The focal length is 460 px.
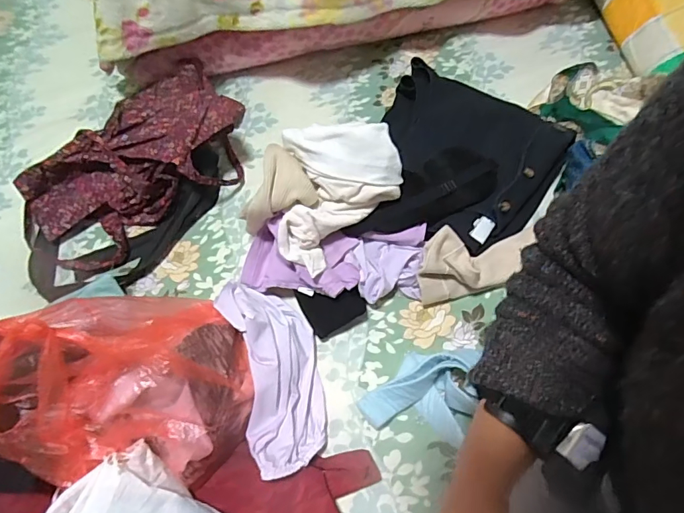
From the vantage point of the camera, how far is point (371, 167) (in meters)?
0.518

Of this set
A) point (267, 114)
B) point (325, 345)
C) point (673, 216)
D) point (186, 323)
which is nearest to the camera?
point (673, 216)

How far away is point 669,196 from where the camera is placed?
0.228m

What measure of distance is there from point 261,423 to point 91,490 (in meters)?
0.163

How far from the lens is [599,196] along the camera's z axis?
11.32 inches

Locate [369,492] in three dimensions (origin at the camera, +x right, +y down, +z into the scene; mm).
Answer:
(30, 253, 490)

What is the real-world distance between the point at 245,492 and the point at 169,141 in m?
0.435

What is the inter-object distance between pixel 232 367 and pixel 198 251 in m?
0.205

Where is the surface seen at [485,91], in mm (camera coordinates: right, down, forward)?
(217, -250, 705)

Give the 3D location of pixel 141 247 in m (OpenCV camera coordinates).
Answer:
(-0.279, -0.012, 0.634)

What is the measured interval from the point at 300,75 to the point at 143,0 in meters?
0.248

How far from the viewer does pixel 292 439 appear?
484mm

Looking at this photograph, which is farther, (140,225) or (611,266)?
(140,225)

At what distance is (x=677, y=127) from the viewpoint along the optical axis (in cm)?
21.6

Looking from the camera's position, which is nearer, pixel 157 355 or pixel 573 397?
pixel 573 397

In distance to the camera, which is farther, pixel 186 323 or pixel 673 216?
pixel 186 323

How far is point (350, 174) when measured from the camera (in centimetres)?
52.1

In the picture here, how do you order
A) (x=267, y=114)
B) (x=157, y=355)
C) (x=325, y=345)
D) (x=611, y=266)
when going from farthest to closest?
(x=267, y=114), (x=325, y=345), (x=157, y=355), (x=611, y=266)

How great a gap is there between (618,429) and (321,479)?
29.1cm

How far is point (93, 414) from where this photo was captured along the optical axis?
0.447m

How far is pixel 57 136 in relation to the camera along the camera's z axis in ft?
2.346

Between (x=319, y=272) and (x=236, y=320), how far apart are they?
0.109 meters

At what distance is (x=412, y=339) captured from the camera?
1.843ft
